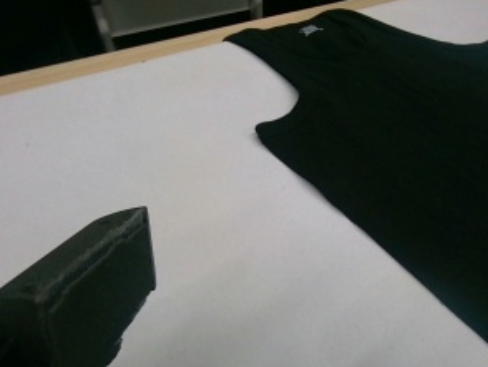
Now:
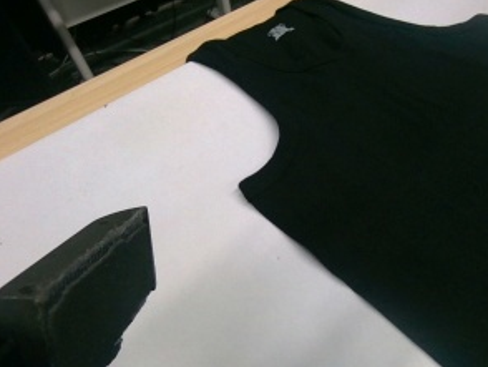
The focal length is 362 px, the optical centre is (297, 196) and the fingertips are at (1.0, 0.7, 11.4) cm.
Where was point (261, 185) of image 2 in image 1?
[276, 131]
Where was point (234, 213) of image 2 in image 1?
[247, 149]
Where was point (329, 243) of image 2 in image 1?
[333, 181]
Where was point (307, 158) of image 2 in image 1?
[322, 118]
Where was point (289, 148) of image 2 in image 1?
[306, 109]
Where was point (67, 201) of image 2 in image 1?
[95, 122]
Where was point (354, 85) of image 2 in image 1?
[372, 74]
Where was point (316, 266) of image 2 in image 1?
[318, 198]
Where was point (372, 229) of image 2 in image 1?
[375, 176]
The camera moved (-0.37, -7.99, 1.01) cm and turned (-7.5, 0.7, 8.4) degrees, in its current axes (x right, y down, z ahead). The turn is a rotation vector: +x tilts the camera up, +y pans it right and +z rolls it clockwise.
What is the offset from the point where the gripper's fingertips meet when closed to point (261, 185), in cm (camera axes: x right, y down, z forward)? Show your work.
Same point in image 1: (276, 131)
Lens distortion: small
Without the rotation = (276, 131) rotated by (7.5, -0.7, -8.4) degrees = (258, 85)
Disparity in y = 85 − 185 = -100 px
Pixels from centre = 85 − 196 = -111 px
Depth = (focal length × move down − pixels from centre × move ahead) ÷ disparity = (362 × (-7.99) − (-111) × 1.01) ÷ (-100) = (-2892.38 − (-112.11)) ÷ (-100) = -2780.27 ÷ (-100) = 27.8 cm
Right of the camera = (x − centre x) × depth ÷ focal length = (261 − 297) × 27.8 ÷ 362 = -2.8 cm
Down from the camera = (y − centre y) × depth ÷ focal length = (185 − 196) × 27.8 ÷ 362 = -0.8 cm
Offset = (right, down, depth) − fingertips = (-2.8, -0.8, 27.8) − (1.0, 0.7, 11.4) = (-3.8, -1.5, 16.4) cm
Between the fingers? no
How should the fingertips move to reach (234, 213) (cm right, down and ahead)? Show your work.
Same point in image 1: (247, 149)
Lens distortion: small
Without the rotation = (247, 149) rotated by (7.5, -0.7, -8.4) degrees = (231, 108)
Disparity in y = 108 − 213 = -105 px
Pixels from centre = 108 − 196 = -88 px
Depth = (focal length × move down − pixels from centre × move ahead) ÷ disparity = (362 × (-7.99) − (-88) × 1.01) ÷ (-105) = (-2892.38 − (-88.88)) ÷ (-105) = -2803.5 ÷ (-105) = 26.7 cm
Right of the camera = (x − centre x) × depth ÷ focal length = (234 − 297) × 26.7 ÷ 362 = -4.6 cm
Down from the camera = (y − centre y) × depth ÷ focal length = (213 − 196) × 26.7 ÷ 362 = 1.3 cm
Offset = (right, down, depth) − fingertips = (-4.6, 1.3, 26.7) − (1.0, 0.7, 11.4) = (-5.6, 0.6, 15.3) cm
Between the fingers? no
